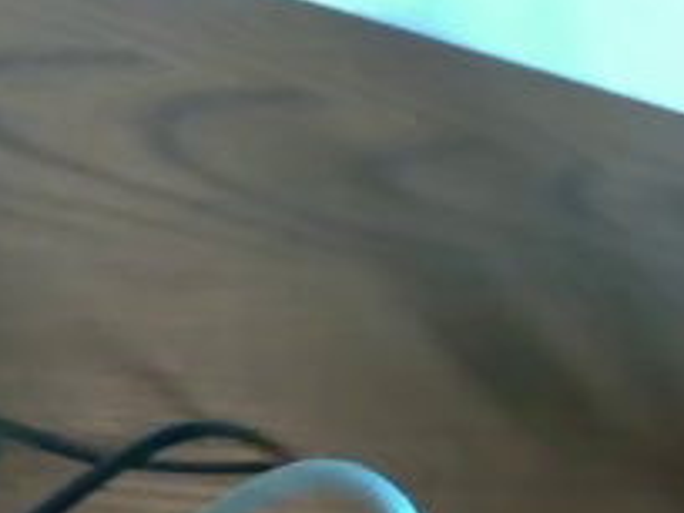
I'm trying to figure out if pixel (353,437) or pixel (655,286) is closer to the camera. Which?
pixel (353,437)
How far is pixel (397,239) away from pixel (78,176)? Report lengths in inches. Leave out the unit.
5.9
Find the distance between pixel (357,427) and the camera. Report lengths in inches. Leave out the unit.
17.2
Can you tell how far pixel (95,115) is from the camera? Report lengths in inches. Leave out the unit.
17.7
Of pixel (239,21) and pixel (78,176), which has the smaller depth?
pixel (78,176)
Quick one: depth of pixel (397,239)? Report lengths in inches. Leave out the unit.
19.9
